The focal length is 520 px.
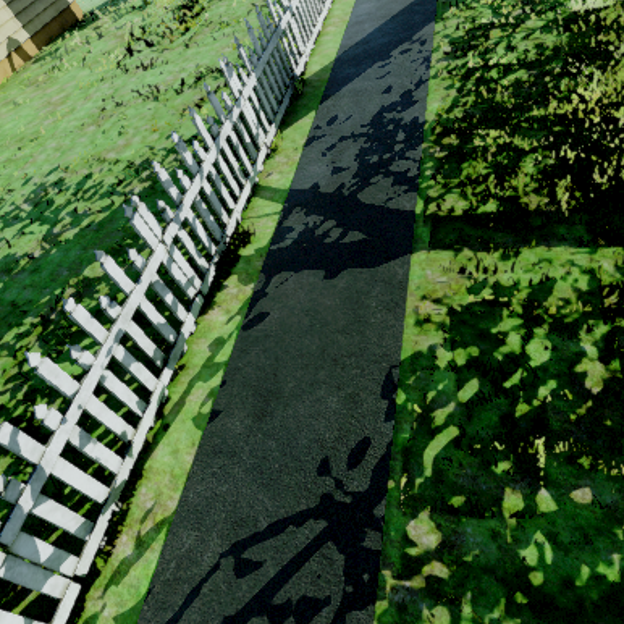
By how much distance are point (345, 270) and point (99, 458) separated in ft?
6.78

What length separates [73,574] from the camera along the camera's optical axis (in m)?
3.03

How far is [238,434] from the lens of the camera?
3402 mm

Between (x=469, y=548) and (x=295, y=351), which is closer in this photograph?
(x=469, y=548)

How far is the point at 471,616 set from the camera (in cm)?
246

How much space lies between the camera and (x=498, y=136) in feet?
14.3

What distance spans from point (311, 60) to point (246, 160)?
8.26 ft

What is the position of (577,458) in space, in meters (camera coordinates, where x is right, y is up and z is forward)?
(1.33, -0.71, 2.70)

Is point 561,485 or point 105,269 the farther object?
point 105,269

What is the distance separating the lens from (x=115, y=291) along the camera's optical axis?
15.3 ft

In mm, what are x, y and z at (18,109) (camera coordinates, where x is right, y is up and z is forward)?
(-5281, 3681, 8915)

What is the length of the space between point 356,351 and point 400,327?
332mm

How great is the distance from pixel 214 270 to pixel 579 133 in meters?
3.22

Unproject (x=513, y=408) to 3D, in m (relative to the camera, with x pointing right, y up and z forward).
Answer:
(1.11, -0.51, 2.94)

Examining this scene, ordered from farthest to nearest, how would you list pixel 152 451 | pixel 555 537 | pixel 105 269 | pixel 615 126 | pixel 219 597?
pixel 615 126
pixel 152 451
pixel 105 269
pixel 219 597
pixel 555 537

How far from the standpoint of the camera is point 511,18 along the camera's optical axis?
17.9ft

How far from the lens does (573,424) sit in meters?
2.80

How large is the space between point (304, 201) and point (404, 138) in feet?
3.76

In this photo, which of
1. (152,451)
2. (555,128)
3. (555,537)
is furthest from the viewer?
(555,128)

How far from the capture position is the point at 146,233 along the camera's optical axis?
3.57m

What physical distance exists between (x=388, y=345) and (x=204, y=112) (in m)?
4.28

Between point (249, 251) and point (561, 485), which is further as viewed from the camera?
point (249, 251)

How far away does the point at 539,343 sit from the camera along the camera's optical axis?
312 centimetres
